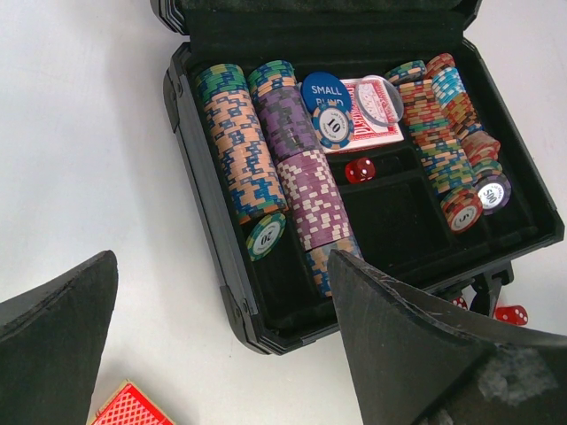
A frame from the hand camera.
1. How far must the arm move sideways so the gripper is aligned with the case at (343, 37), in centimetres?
For the case at (343, 37): 9.9 cm right.
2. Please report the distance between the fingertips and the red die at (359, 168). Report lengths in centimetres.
I'd put it at 21.0 cm.
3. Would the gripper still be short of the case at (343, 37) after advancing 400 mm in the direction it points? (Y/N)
N
